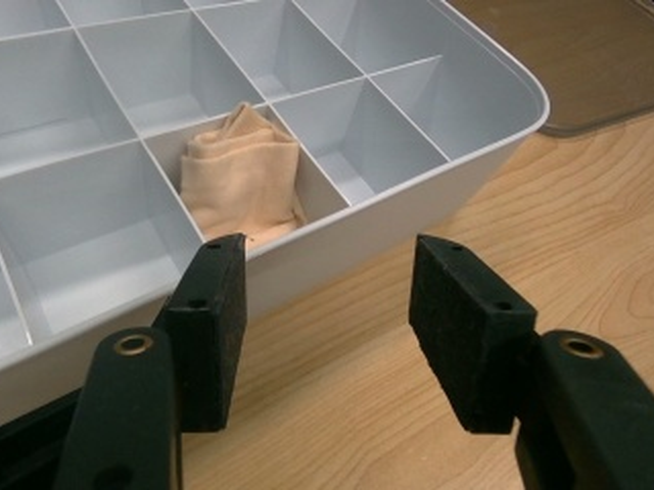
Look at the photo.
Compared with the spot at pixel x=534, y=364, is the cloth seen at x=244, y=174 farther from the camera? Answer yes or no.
yes
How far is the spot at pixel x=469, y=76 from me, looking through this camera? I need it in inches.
10.1 in
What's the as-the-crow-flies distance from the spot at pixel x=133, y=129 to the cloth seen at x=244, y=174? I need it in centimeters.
4.9 cm
